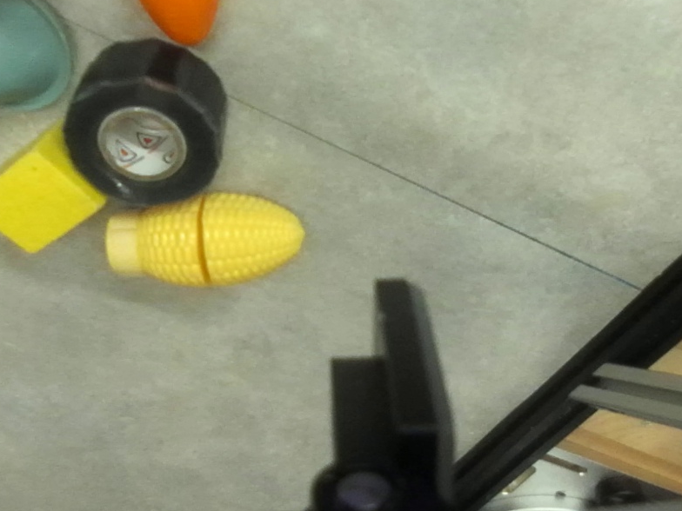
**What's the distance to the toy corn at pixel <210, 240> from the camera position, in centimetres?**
36 cm

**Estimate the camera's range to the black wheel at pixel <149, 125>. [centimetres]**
33 cm

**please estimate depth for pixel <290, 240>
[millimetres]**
373 mm

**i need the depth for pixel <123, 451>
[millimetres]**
505 mm

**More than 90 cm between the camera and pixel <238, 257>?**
No

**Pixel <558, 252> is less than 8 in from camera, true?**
No

